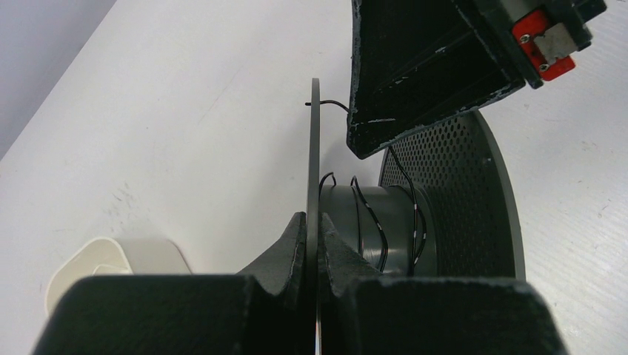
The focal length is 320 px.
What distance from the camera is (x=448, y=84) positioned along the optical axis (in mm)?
122

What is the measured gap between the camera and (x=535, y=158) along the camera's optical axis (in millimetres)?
273

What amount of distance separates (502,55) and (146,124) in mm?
419

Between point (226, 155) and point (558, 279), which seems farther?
point (226, 155)

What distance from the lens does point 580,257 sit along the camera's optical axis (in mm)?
254

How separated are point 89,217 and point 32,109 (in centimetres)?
21.6

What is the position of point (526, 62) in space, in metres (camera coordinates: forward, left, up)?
(0.092, -0.062, 0.037)

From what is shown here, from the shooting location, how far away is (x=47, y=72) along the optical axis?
0.476 metres

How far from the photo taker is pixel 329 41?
0.352 metres

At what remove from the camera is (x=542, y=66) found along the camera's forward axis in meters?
0.092

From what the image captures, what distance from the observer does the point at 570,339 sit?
248 mm

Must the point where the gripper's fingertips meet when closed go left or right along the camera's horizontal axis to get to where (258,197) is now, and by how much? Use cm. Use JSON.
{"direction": "left", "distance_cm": 5.8}

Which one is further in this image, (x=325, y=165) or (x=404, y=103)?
(x=325, y=165)

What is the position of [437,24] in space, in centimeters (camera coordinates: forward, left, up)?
(11.2, -4.3, 5.8)

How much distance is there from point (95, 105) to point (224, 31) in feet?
0.702

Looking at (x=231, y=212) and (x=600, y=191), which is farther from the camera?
(x=231, y=212)

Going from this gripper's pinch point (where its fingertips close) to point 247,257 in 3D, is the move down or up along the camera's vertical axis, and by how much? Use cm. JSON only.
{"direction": "down", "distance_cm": 5.3}

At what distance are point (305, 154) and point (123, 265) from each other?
22.8 centimetres

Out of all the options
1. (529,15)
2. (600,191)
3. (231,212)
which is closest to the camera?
(529,15)

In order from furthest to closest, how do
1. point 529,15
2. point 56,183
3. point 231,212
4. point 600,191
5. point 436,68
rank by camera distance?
point 56,183
point 231,212
point 600,191
point 436,68
point 529,15

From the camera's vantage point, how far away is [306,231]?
115 mm

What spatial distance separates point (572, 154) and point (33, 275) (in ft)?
2.057

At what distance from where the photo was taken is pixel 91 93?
1.493ft

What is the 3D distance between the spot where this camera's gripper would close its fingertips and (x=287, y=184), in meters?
0.194

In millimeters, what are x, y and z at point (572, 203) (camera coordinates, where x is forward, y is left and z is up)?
(260, -211, -12)

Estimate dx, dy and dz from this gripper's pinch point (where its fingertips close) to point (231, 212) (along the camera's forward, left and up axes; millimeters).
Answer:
(207, 89, -8)

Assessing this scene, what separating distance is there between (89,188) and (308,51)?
33.4 centimetres
